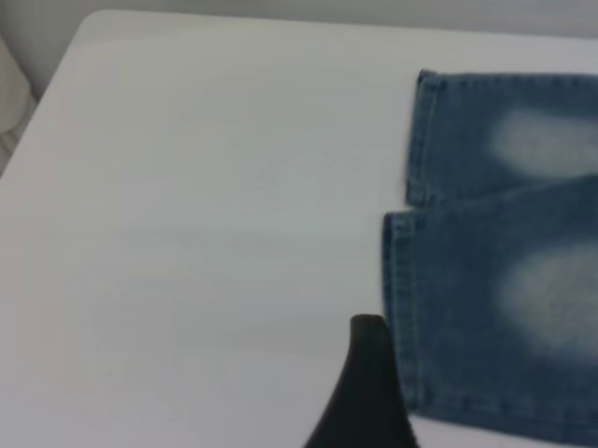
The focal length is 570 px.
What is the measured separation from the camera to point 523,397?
0.436 m

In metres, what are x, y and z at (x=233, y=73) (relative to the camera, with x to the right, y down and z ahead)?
(-0.082, -0.181, 0.654)

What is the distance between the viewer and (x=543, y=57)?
674 millimetres

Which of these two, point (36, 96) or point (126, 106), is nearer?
point (126, 106)

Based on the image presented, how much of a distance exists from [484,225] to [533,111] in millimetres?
172

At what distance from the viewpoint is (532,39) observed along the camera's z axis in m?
0.692

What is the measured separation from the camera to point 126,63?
0.659 meters

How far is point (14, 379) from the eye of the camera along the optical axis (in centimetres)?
44.6

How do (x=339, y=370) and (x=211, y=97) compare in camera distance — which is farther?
(x=211, y=97)

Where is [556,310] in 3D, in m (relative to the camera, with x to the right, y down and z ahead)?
(0.207, 0.065, 0.475)

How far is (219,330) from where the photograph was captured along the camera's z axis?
473 millimetres

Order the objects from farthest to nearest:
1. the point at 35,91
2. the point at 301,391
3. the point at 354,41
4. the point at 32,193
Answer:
1. the point at 35,91
2. the point at 354,41
3. the point at 32,193
4. the point at 301,391

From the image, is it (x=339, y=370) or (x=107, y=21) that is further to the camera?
(x=107, y=21)

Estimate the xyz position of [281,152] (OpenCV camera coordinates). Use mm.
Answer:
(-24, -81, 587)

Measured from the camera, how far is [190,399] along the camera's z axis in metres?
0.440

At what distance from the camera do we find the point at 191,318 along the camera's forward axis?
478 millimetres

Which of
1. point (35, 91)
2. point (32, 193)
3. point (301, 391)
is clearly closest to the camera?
point (301, 391)

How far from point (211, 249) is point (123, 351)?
115 millimetres

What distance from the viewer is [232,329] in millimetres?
473

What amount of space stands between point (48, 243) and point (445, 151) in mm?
390

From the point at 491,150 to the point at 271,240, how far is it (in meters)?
0.245

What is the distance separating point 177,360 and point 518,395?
264 millimetres

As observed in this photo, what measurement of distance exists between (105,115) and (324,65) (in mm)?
250
